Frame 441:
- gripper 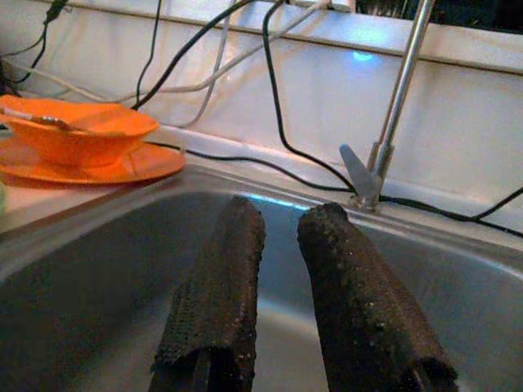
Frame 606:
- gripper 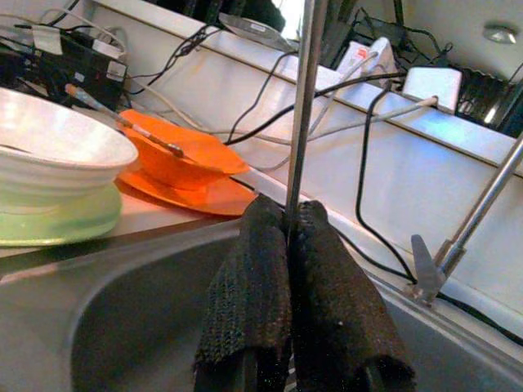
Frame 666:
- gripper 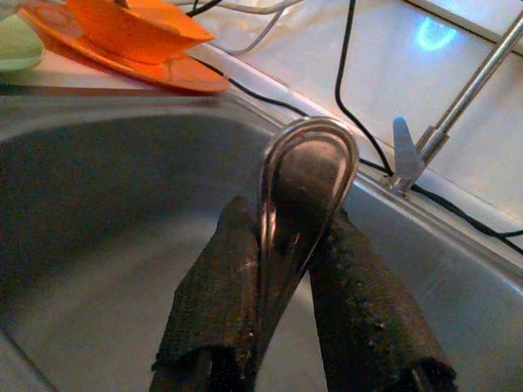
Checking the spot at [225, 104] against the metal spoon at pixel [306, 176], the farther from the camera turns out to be the spot at [225, 104].
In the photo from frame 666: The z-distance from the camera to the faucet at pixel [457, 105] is 35.7 cm.
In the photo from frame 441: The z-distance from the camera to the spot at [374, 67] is 43.0 cm.
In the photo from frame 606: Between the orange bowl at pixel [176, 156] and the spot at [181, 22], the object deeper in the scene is the spot at [181, 22].
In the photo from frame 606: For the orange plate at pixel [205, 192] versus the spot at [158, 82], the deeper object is the spot at [158, 82].
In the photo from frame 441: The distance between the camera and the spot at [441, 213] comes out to 44.0 cm.
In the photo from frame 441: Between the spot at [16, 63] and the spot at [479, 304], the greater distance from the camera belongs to the spot at [16, 63].
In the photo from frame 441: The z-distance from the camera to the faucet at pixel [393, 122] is 38.8 cm.
